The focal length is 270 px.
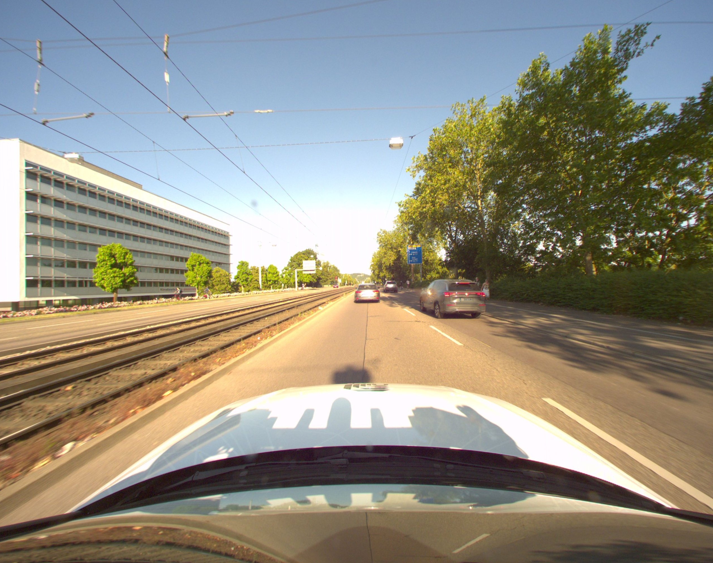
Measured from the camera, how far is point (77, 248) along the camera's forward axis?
167 feet

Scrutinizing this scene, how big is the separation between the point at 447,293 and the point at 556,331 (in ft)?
12.0

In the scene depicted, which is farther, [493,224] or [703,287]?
[493,224]

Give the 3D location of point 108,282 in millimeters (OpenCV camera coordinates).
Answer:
(-26451, 124, 29693)

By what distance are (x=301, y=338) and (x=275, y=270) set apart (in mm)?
61706

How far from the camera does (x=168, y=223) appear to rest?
239ft

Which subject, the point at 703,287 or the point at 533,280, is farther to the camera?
the point at 533,280

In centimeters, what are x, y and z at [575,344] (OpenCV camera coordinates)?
(522, 149, 636)

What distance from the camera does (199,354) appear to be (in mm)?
6188

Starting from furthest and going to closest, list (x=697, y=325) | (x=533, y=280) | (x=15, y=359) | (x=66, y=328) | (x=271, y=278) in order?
(x=271, y=278)
(x=533, y=280)
(x=66, y=328)
(x=697, y=325)
(x=15, y=359)

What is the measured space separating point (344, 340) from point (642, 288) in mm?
10764

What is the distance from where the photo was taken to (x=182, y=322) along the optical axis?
12.3m

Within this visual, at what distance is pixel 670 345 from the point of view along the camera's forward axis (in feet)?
19.0

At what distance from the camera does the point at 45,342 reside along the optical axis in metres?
8.33

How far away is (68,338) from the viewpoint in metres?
8.93

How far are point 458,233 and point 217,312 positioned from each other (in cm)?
2745

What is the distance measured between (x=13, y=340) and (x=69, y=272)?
55587 mm

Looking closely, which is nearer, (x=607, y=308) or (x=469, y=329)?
(x=469, y=329)

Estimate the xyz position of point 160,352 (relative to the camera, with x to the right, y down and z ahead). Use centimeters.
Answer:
(-488, 176, 690)

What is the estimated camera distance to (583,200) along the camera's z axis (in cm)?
1265

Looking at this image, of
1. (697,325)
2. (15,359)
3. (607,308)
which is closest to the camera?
(15,359)

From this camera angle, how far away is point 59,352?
7449mm

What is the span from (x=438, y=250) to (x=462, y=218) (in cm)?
3240
